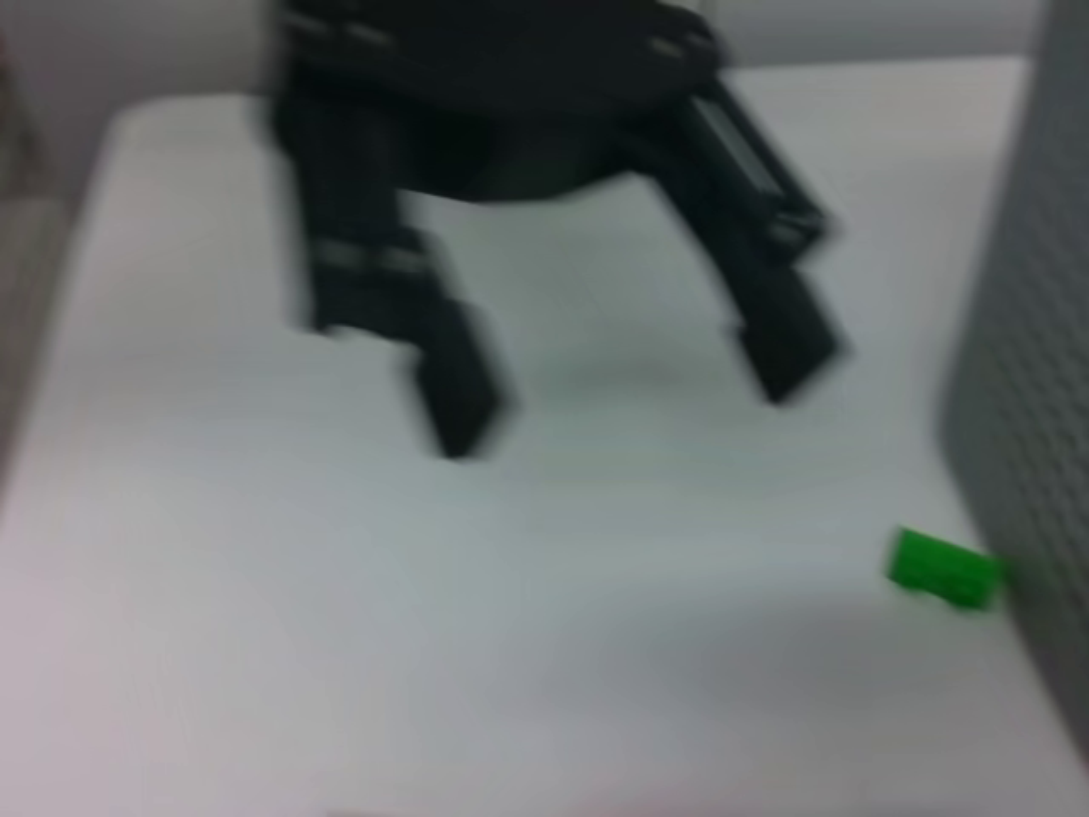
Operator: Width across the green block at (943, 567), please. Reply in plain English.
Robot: Looks like 1.7 centimetres.
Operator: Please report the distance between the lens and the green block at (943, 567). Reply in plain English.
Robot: About 31.0 centimetres.
